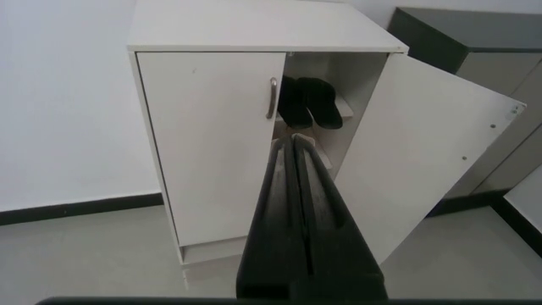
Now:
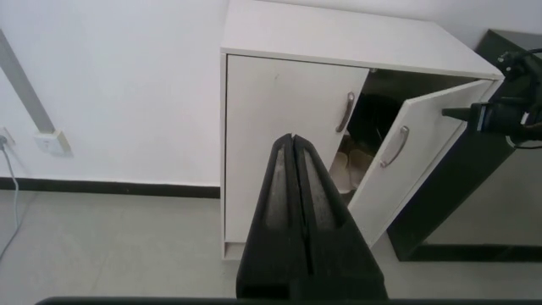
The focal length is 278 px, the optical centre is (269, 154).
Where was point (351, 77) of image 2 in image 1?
[270, 63]
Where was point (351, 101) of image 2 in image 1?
[274, 86]
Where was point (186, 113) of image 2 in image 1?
[116, 120]
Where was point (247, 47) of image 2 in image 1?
[156, 43]
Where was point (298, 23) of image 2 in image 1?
[213, 14]
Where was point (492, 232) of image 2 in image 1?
hidden
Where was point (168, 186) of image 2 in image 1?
[113, 201]
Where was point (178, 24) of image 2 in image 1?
[87, 26]
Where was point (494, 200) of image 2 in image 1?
hidden
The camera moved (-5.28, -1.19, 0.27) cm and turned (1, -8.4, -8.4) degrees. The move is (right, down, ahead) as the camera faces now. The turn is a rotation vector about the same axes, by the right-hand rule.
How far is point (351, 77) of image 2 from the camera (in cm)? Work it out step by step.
Same point in image 1: (270, 63)
Lens distortion: small
With the camera's turn undone = (270, 63) rotated by (-1, 8.4, 8.4) degrees = (324, 71)
Disparity in x = 324 − 351 = -27 px
Pixels from centre = 324 − 269 = 55 px
Depth = (focal length × move right − pixels from centre × move ahead) / disparity = (278 × (-5.28) − 55 × 0.27) / (-27) = (-1467.84 − 14.85) / (-27) = -1482.69 / (-27) = 54.9 cm
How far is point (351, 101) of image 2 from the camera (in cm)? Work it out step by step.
Same point in image 1: (274, 86)
Lens distortion: small
With the camera's turn undone = (274, 86) rotated by (-1, 8.4, 8.4) degrees = (325, 95)
Disparity in x = 325 − 351 = -26 px
Pixels from centre = 325 − 269 = 56 px
Depth = (focal length × move right − pixels from centre × move ahead) / disparity = (278 × (-5.28) − 56 × 0.27) / (-26) = (-1467.84 − 15.12) / (-26) = -1482.96 / (-26) = 57.0 cm
